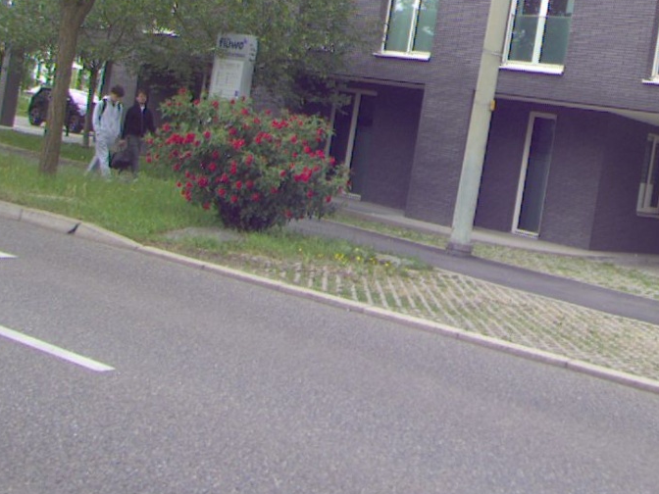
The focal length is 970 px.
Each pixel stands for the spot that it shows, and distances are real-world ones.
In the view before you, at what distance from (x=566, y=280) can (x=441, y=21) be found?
30.6 feet

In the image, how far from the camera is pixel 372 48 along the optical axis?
2249 cm

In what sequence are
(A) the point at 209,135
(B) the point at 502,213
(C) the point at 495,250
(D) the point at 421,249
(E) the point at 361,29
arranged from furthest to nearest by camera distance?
(B) the point at 502,213, (E) the point at 361,29, (C) the point at 495,250, (D) the point at 421,249, (A) the point at 209,135

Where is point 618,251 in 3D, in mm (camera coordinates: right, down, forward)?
(6363, 129, 20776)

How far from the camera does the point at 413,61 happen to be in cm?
2156

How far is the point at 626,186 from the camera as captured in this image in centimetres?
2059

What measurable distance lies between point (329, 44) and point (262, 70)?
1.47m

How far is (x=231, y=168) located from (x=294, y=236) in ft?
8.41

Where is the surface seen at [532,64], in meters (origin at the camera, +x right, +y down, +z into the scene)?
(4.20, -3.66, 19.64)

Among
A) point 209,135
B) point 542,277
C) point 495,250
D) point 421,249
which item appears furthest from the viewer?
point 495,250

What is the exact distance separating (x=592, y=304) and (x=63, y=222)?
616 centimetres

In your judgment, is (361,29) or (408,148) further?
(408,148)

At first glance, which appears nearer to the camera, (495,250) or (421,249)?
(421,249)

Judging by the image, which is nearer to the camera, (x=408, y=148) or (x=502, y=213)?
(x=502, y=213)

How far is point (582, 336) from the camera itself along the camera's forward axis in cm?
896

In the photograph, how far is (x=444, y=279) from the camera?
38.9 ft

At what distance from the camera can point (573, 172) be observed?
20224 mm

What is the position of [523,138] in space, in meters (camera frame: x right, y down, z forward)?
(4.34, -2.33, 21.25)

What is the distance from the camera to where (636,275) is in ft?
53.6

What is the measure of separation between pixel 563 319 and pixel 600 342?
4.06 ft

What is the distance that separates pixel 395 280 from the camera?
10.9 metres

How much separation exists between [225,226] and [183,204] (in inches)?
53.8

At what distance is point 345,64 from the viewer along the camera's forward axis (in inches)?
900
